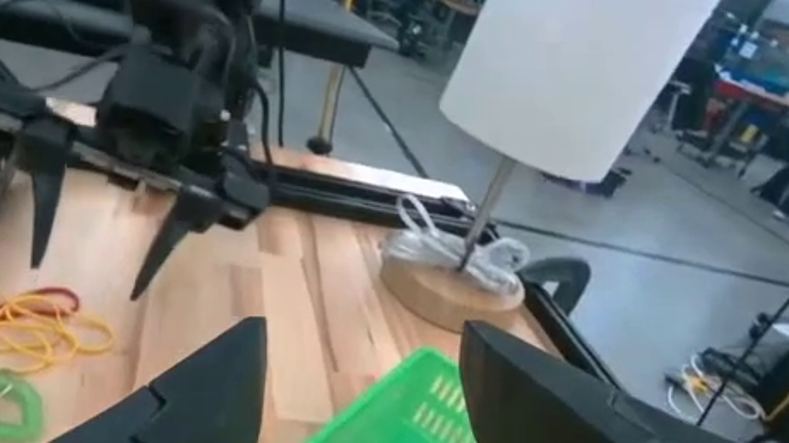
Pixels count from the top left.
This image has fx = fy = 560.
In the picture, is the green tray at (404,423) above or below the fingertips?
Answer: Below
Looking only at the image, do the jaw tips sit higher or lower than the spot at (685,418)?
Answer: Higher
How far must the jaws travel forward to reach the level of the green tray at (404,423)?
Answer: Roughly 223 millimetres
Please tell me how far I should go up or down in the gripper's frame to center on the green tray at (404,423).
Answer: 197 millimetres down
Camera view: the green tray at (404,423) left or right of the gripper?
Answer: Right
